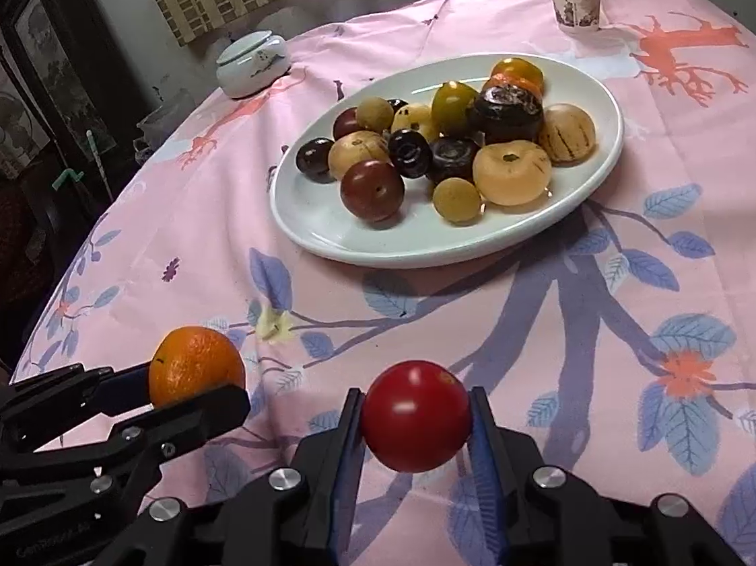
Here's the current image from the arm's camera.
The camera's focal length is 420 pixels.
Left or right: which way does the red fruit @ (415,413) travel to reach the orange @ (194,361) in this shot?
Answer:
Left.
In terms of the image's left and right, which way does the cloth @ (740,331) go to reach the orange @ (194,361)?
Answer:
Left.
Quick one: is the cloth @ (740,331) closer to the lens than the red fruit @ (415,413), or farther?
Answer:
Farther.
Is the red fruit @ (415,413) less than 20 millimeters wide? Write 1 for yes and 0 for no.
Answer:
0
